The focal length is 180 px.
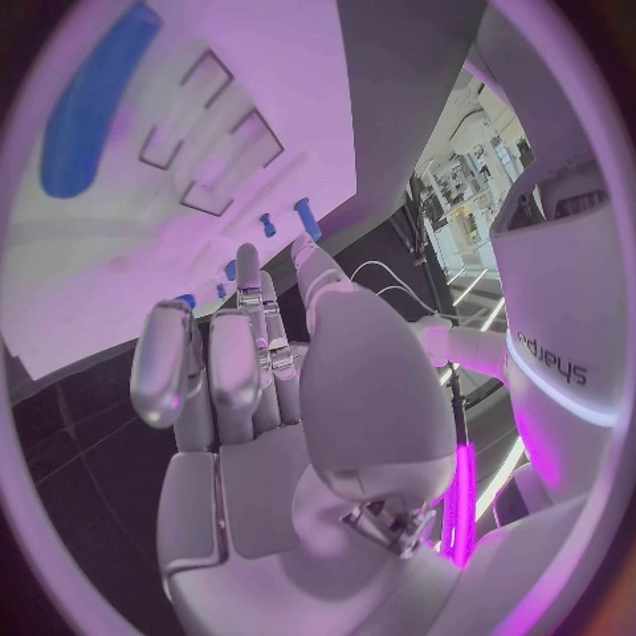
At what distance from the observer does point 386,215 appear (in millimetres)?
564

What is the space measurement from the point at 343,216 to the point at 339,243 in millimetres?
224

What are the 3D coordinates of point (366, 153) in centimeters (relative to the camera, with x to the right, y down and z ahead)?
(7.0, -16.9, 18.8)

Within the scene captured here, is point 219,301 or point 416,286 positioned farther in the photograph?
point 416,286

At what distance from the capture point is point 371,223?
1.846 ft

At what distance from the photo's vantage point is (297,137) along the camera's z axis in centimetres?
11.9

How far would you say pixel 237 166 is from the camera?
9.6cm

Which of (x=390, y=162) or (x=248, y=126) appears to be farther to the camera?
(x=390, y=162)

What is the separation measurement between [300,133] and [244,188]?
62 millimetres

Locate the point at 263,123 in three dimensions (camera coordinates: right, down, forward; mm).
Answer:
(-29, -91, 80)

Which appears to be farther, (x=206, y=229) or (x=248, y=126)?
(x=206, y=229)

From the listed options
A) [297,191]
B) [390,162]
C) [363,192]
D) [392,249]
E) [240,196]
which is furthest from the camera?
[392,249]

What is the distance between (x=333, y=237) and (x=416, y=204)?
1.301 feet

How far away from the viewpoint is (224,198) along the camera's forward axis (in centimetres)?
11.3

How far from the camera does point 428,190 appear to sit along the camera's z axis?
2374 millimetres

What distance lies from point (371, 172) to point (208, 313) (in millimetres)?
425

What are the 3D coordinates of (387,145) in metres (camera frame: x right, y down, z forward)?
(0.104, -0.188, 0.189)

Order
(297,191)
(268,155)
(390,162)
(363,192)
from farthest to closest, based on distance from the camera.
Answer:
(363,192)
(390,162)
(297,191)
(268,155)

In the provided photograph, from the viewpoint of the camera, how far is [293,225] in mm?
263

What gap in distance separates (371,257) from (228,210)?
0.657 metres

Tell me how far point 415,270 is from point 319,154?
676 millimetres

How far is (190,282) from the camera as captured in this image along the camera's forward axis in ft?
0.725

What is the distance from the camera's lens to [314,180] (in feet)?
0.617
